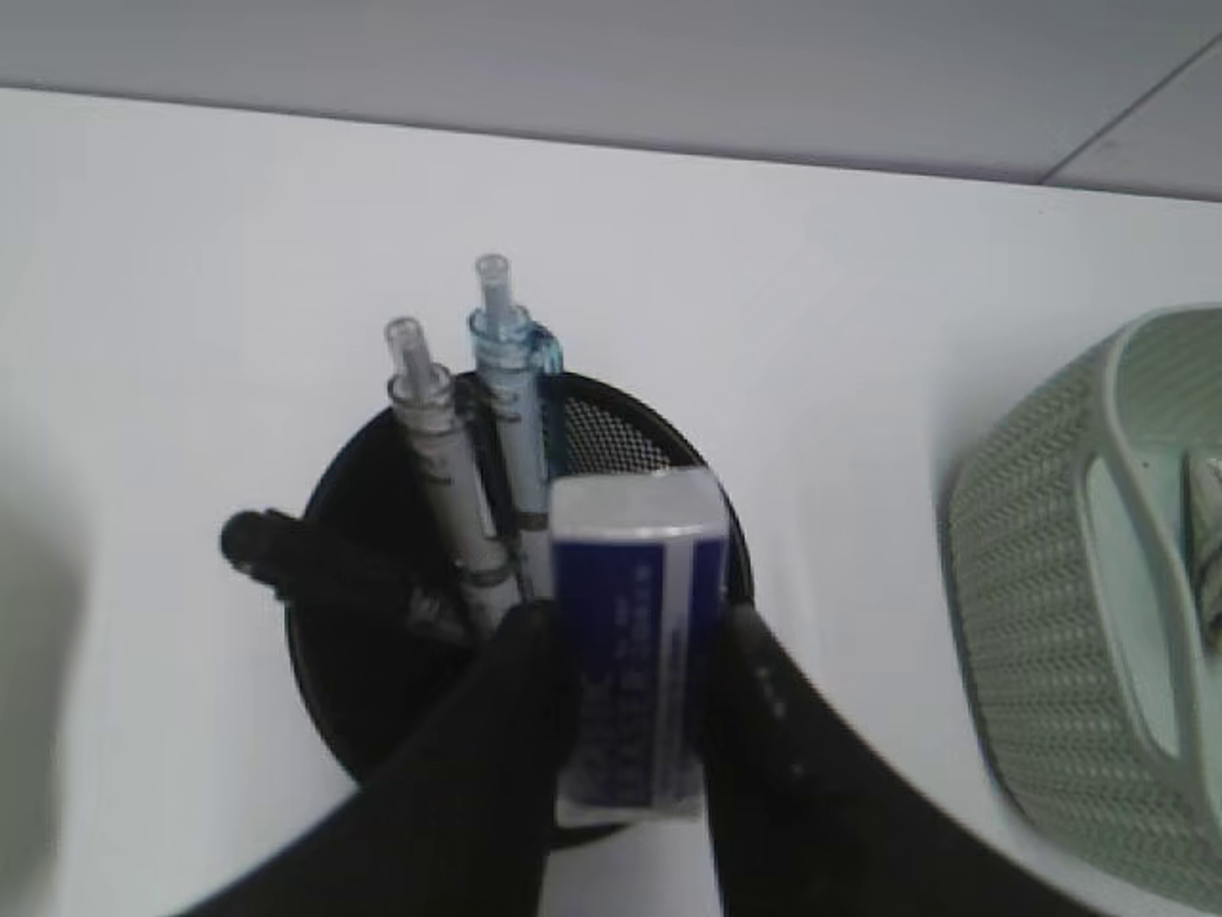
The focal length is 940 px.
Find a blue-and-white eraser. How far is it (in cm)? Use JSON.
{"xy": [638, 539], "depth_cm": 10.7}
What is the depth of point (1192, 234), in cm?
38.0
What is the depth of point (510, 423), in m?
0.167
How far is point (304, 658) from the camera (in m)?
0.151
